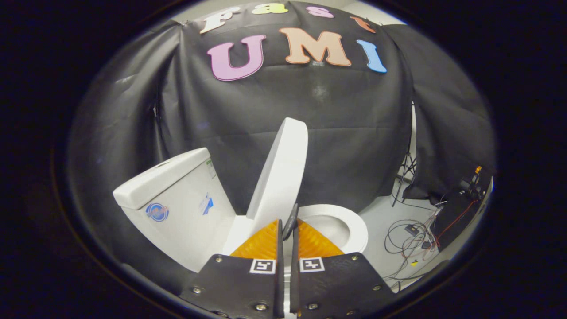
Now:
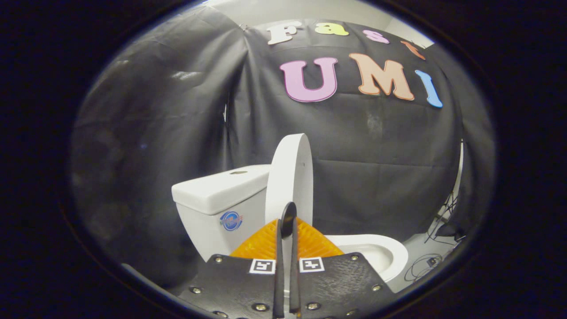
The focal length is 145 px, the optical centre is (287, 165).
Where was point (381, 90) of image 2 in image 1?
[312, 58]
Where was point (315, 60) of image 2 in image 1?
[243, 39]
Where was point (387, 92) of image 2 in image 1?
[318, 60]
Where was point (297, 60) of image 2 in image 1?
[224, 42]
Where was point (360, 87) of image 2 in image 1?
[288, 58]
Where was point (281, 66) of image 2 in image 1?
[209, 51]
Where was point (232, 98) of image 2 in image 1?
[160, 92]
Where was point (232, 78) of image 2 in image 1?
[159, 73]
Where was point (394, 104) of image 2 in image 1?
[328, 71]
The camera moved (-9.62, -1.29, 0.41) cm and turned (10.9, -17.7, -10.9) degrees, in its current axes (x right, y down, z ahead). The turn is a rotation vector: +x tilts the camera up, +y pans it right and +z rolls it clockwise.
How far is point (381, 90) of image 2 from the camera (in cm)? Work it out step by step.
In image 1: (312, 58)
Lens distortion: too large to triangulate
Depth by eye ≈ 54.2 cm
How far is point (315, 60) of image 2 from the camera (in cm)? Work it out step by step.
In image 1: (243, 39)
Lens distortion: too large to triangulate
Depth by eye ≈ 62.8 cm
